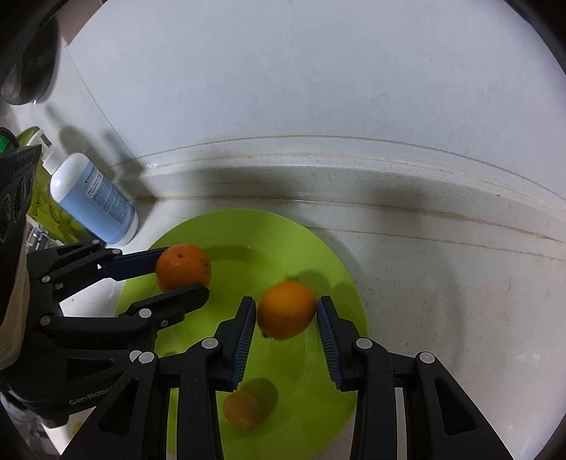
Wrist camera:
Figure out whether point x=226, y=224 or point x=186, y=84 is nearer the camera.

point x=186, y=84

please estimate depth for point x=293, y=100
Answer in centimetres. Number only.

12.9

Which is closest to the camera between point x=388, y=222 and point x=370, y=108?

point x=370, y=108

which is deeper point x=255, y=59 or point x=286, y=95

point x=286, y=95

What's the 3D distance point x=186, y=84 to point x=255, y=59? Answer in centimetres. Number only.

5.9

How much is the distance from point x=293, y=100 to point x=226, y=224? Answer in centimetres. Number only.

11.3

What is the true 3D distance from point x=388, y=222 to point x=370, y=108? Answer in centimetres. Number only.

9.8

